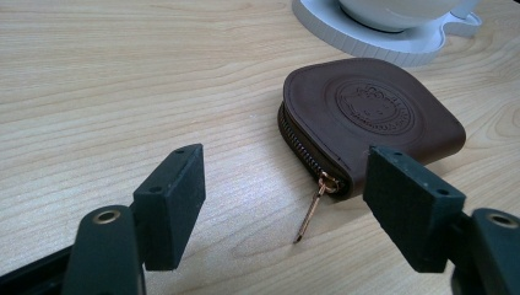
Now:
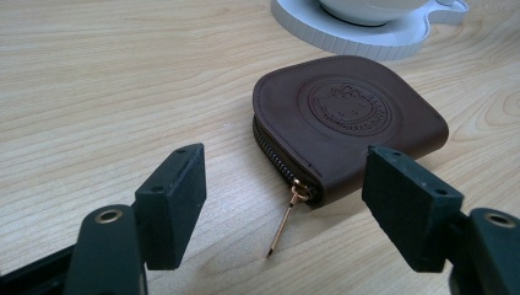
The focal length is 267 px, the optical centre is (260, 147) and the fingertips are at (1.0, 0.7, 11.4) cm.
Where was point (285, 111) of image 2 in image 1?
[314, 106]
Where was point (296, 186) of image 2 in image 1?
[323, 178]
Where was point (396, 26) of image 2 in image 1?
[414, 34]
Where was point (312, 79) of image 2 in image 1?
[338, 78]
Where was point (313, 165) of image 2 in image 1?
[342, 159]
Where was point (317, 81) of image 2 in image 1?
[343, 80]
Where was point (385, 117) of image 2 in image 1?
[408, 119]
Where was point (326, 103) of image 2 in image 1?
[353, 102]
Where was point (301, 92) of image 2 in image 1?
[328, 90]
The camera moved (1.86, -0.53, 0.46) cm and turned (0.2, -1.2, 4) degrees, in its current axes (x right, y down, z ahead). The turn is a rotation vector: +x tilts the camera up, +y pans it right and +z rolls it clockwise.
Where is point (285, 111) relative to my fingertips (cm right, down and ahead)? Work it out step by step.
Same point in image 1: (314, 106)
Lens distortion: small
With the camera's turn undone = (314, 106) rotated by (-0.2, 1.2, -4) degrees = (317, 103)
Disparity in x = 317 - 285 = 32 px
Pixels from centre = 317 - 260 = 57 px
Depth = (focal length * move right - pixels from centre * move ahead) / disparity = (267 * 1.86 - 57 * 0.46) / 32 = (496.62 - 26.22) / 32 = 470.4 / 32 = 14.7 cm
Right of the camera = (x - centre x) * depth / focal length = (285 - 260) * 14.7 / 267 = 1.4 cm
Down from the camera = (y - centre y) * depth / focal length = (111 - 147) * 14.7 / 267 = -2.0 cm
From the fingertips = (right, down, depth) - fingertips = (1.4, -2.0, 14.7) - (1.0, 0.7, 11.4) = (0.4, -2.7, 3.3) cm
Is that point where the fingertips would close? no
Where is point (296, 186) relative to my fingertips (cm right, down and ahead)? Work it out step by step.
Same point in image 1: (323, 178)
Lens distortion: small
With the camera's turn undone = (323, 178) rotated by (-0.2, 1.2, -4) degrees = (331, 174)
Disparity in x = 331 - 296 = 35 px
Pixels from centre = 331 - 260 = 71 px
Depth = (focal length * move right - pixels from centre * move ahead) / disparity = (267 * 1.86 - 71 * 0.46) / 35 = (496.62 - 32.66) / 35 = 463.96 / 35 = 13.3 cm
Right of the camera = (x - centre x) * depth / focal length = (296 - 260) * 13.3 / 267 = 1.8 cm
Down from the camera = (y - centre y) * depth / focal length = (186 - 147) * 13.3 / 267 = 1.9 cm
From the fingertips = (right, down, depth) - fingertips = (1.8, 1.9, 13.3) - (1.0, 0.7, 11.4) = (0.8, 1.2, 1.9) cm
Is that point where the fingertips would close? no
